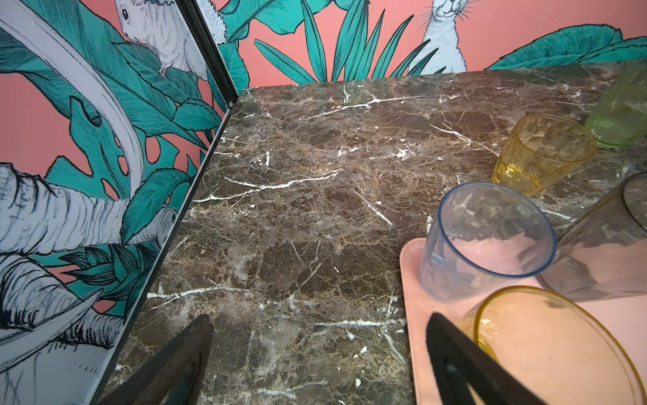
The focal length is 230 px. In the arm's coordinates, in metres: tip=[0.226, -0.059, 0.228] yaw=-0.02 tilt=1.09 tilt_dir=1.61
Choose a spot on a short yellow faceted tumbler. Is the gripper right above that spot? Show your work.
Short yellow faceted tumbler: at (537, 155)
Spot straight below the gripper: (336, 355)
Error right in the image ≈ 0.266 m
Error up in the image ≈ 0.187 m
Image right, in the arm's axes = (cos(yaw), sin(yaw)) = (cos(-0.02), sin(-0.02)) = (1.000, -0.020)
Image up, in the arm's axes = (-sin(yaw), cos(yaw)) = (0.020, 1.000)
Move = error right · image right + error up · image up = 0.266 · (1.000, -0.020) + 0.187 · (0.020, 1.000) = (0.270, 0.182) m
Goal = tip + move = (0.226, -0.059) + (0.270, 0.182) = (0.496, 0.123) m
Distance to move = √(0.270² + 0.182²) = 0.326 m
Lined up (within 0.02 m)? 0.326 ≥ 0.02, so no
